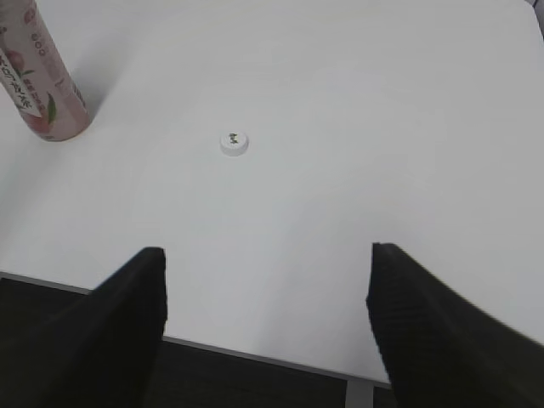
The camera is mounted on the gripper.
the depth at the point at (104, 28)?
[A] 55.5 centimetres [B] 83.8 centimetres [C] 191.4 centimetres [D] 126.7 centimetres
A

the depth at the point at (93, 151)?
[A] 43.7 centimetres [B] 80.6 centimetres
A

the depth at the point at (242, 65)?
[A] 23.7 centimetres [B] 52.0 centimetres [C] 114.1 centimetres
B

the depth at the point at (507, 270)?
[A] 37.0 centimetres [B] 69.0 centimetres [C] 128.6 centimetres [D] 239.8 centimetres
A

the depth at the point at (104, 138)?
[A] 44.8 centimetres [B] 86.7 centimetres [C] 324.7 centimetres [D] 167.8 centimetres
A

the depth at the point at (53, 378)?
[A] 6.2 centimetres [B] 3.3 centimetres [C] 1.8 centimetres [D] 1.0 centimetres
A

